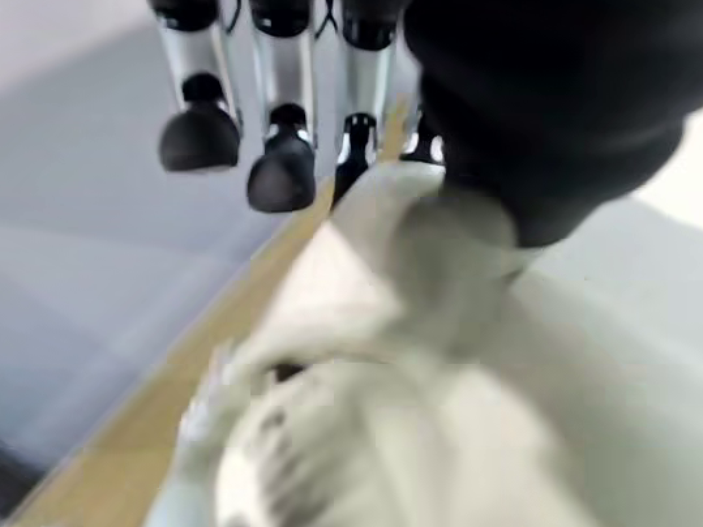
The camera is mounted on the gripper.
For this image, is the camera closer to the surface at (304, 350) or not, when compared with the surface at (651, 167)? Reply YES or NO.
NO

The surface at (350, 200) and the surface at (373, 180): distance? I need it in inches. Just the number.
0.4

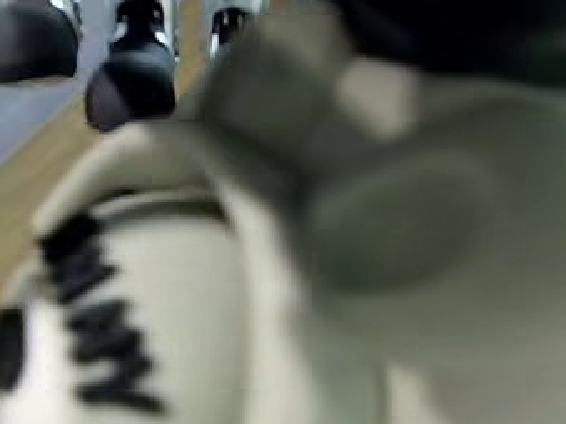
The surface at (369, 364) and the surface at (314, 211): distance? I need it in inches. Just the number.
1.0

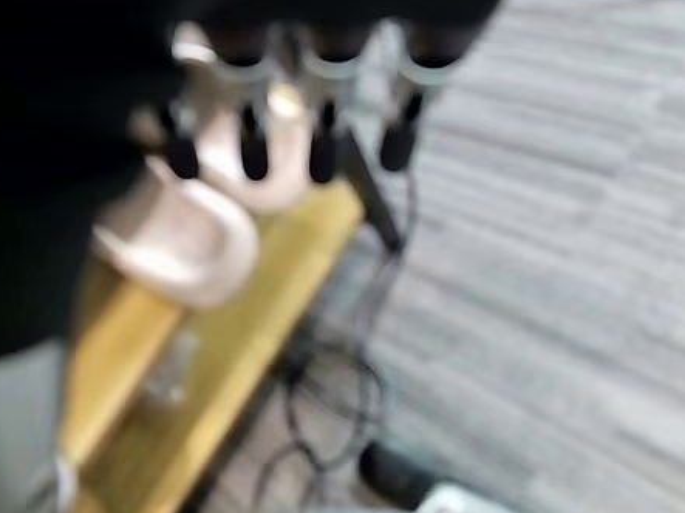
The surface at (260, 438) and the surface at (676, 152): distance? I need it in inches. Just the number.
24.8

